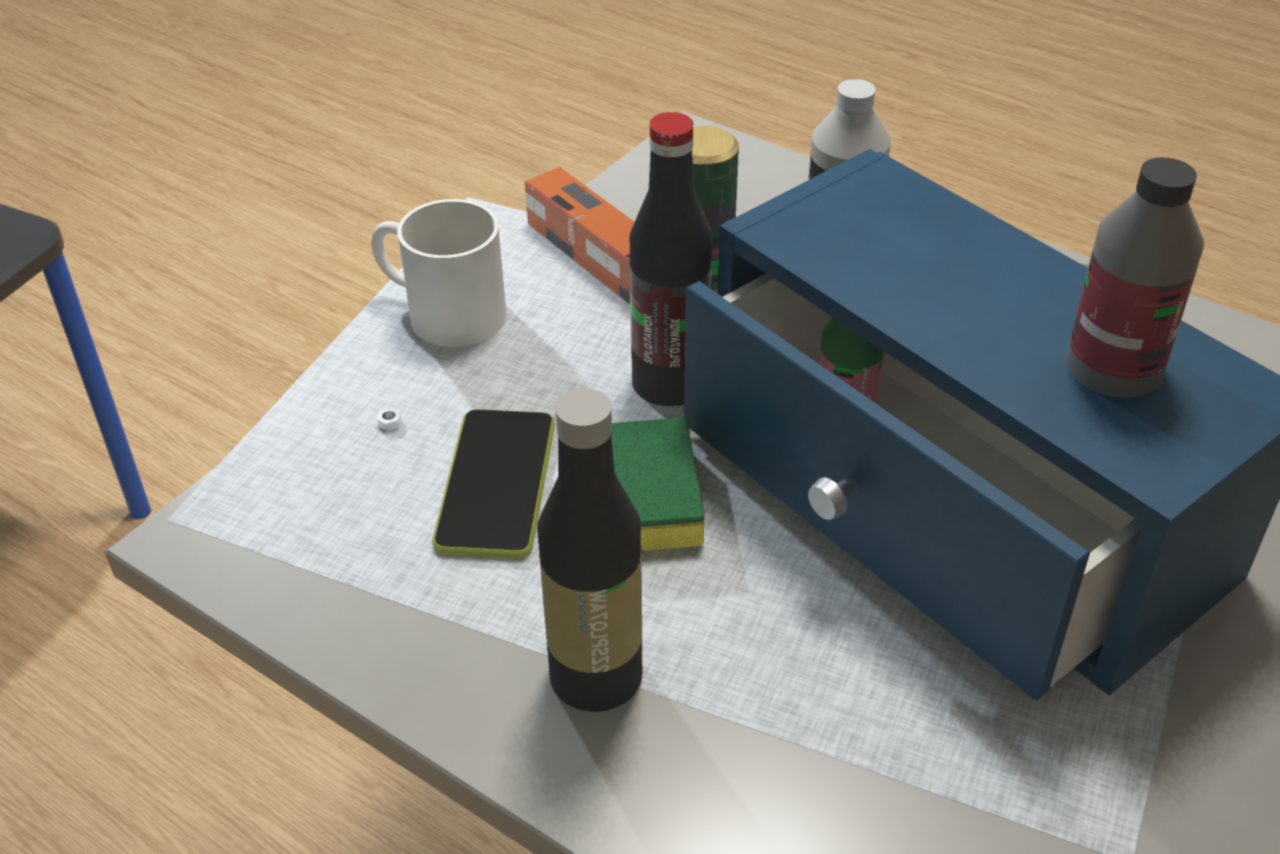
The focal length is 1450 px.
Give me the range from the camera to the sponge near (x=660, y=481). Measure in inches.

39.9

Can you tell how far the phone near (x=495, y=484) is from the camera in inches?

41.1

What depth does the camera see the bottle near (x=590, y=563) at in inches?

32.0

Compare point (x=1277, y=537) with point (x=513, y=217): which one is closer to the camera?

point (x=1277, y=537)

What's farther from the viewpoint: point (x=863, y=128) or point (x=804, y=134)?

point (x=804, y=134)

